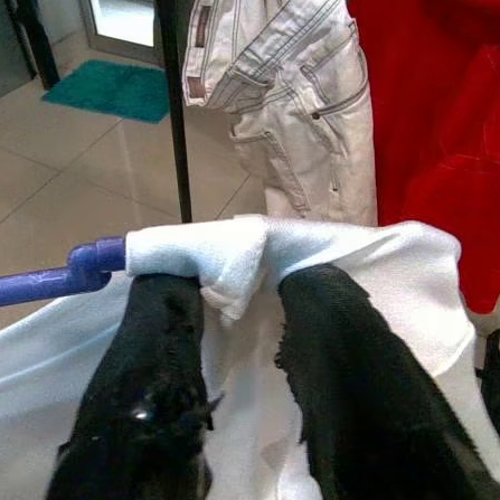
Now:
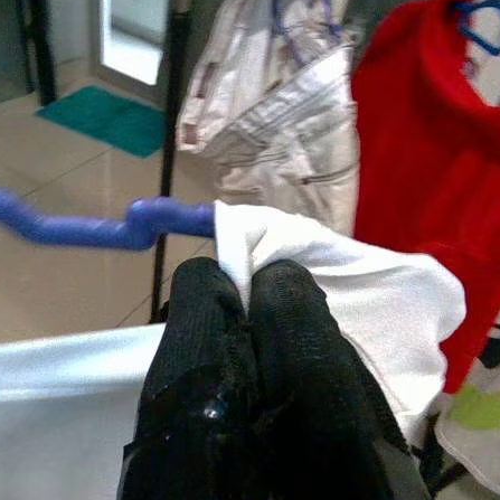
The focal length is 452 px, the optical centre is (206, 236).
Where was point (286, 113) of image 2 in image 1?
[284, 45]
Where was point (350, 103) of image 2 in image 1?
[349, 20]
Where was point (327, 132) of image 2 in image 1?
[329, 58]
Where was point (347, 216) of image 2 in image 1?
[364, 144]
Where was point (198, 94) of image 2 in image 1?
[197, 43]
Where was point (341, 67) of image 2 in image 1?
out of view
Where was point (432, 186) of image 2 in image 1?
[453, 94]
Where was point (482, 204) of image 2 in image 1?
out of view
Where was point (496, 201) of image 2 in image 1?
out of view
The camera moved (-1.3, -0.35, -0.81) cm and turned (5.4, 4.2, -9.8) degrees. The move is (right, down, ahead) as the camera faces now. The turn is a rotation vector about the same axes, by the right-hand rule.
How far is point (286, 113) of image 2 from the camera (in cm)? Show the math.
Same point in image 1: (284, 45)
Lens distortion: small
With the camera's turn undone = (284, 45) rotated by (-5.4, -4.2, 9.8) degrees = (275, 108)
Parallax in x = 275 - 286 = -11 px
Pixels from centre = 275 - 206 = 69 px
Depth = (focal length × move right - pixels from centre × move ahead) / parallax = (452 × (-1.3) - 69 × (-0.81)) / (-11) = (-587.6 - (-55.89)) / (-11) = -531.71 / (-11) = 48.3 cm
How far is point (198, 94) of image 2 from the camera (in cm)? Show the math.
Same point in image 1: (197, 43)
Lens distortion: small
With the camera's turn undone = (197, 43) rotated by (-5.4, -4.2, 9.8) degrees = (193, 90)
Parallax in x = 193 - 198 = -5 px, too small to triangulate
Estimated depth ≈ 68.3 cm
